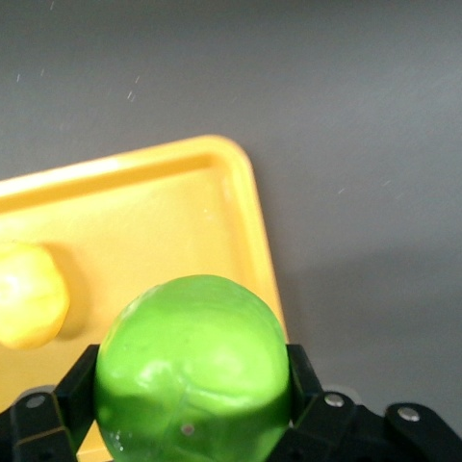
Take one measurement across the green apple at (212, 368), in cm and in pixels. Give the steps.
Physical span ≈ 6.8 cm
Endpoints: (96, 368), (288, 368)
Apparent span = 288 − 96 = 192 px
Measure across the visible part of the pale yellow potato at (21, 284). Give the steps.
Physical span ≈ 8.8 cm
Endpoints: (8, 243), (41, 346)
Apparent span = √((41 − 8)² + (346 − 243)²) = 108 px
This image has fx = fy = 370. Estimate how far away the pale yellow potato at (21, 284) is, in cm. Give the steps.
Distance from the camera = focal length × physical span / apparent span = 370 × 8.8 / 108 = 30.1 cm
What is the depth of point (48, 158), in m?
0.347
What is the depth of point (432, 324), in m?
0.358
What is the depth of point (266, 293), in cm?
32.5
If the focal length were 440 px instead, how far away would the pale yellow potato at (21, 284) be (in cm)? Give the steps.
Distance from the camera = focal length × physical span / apparent span = 440 × 8.8 / 108 = 35.9 cm
